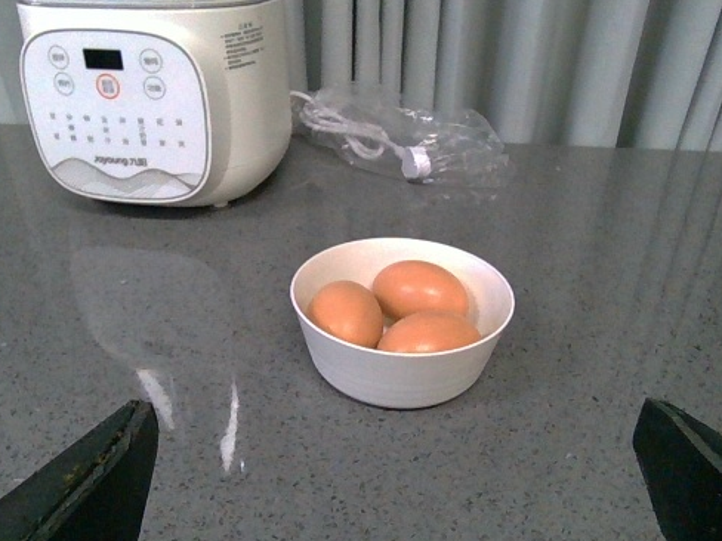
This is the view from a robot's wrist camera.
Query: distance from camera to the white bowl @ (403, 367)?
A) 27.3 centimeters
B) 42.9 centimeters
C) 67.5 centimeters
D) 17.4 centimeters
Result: A) 27.3 centimeters
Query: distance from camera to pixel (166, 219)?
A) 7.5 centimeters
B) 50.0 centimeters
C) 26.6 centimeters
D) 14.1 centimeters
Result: B) 50.0 centimeters
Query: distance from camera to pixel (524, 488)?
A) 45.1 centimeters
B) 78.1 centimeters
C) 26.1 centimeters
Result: C) 26.1 centimeters
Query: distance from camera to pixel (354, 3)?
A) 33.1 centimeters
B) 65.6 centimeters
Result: B) 65.6 centimeters
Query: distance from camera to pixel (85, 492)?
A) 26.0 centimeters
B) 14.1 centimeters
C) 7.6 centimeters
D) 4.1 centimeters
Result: C) 7.6 centimeters
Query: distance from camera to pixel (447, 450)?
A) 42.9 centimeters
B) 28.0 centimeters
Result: B) 28.0 centimeters
